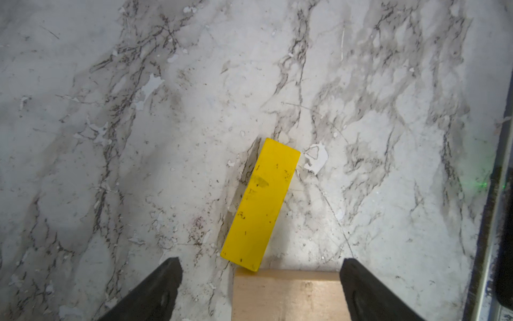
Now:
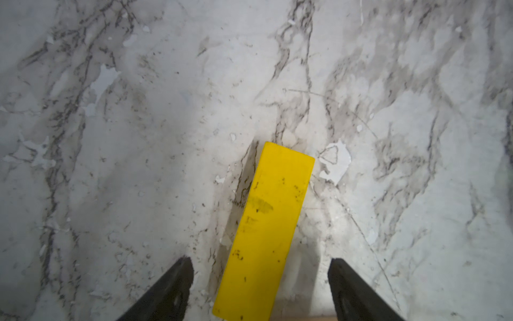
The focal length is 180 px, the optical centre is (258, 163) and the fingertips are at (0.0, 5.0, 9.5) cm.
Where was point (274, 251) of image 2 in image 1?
[267, 215]
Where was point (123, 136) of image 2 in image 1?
[162, 126]
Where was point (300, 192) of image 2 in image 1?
[289, 174]
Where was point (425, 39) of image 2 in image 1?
[387, 74]
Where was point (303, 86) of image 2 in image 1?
[296, 101]
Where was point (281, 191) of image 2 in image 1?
[275, 172]
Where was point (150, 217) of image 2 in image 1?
[178, 186]
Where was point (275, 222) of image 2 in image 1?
[269, 194]
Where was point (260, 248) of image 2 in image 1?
[258, 212]
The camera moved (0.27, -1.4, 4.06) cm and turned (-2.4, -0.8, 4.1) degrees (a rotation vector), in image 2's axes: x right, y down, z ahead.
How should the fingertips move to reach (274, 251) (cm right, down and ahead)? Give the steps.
In image 1: (267, 215)
Lens distortion: small
Without the rotation = (267, 215) rotated by (2.4, 0.8, -4.1) degrees = (273, 206)
Parallax in y = 206 - 251 = -45 px
Pixels from centre = 206 - 163 = 43 px
Depth = (focal length · move down - pixels from centre · move ahead) / parallax = (180 · (-1.4) - 43 · 4.06) / (-45) = (-252 - 174.58) / (-45) = -426.58 / (-45) = 9.5 cm
Right of the camera ≈ 0.8 cm
Down from the camera ≈ 4.3 cm
Offset = (right, down, depth) - fingertips = (0.8, 4.3, 9.5) - (0.0, 5.0, 9.5) = (0.8, -0.7, 0.0) cm
Is that point where the fingertips would close? yes
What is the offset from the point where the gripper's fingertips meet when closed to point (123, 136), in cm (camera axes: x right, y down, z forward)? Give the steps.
In image 1: (162, 126)
Lens distortion: small
Without the rotation = (162, 126) rotated by (2.4, 0.8, -4.1) degrees = (162, 125)
Parallax in x = 162 - 123 = 39 px
Pixels from centre = 162 - 258 = -96 px
Depth = (focal length · move right - pixels from centre · move ahead) / parallax = (180 · 0.27 - (-96) · 4.06) / 39 = (48.6 - (-389.76)) / 39 = 438.36 / 39 = 11.2 cm
Right of the camera = (x - centre x) · depth / focal length = (123 - 258) · 11.2 / 180 = -8.4 cm
Down from the camera = (y - centre y) · depth / focal length = (136 - 163) · 11.2 / 180 = -1.7 cm
Offset = (right, down, depth) - fingertips = (-8.4, -1.7, 11.2) - (0.0, 5.0, 9.5) = (-8.4, -6.7, 1.7) cm
Is that point where the fingertips would close? no
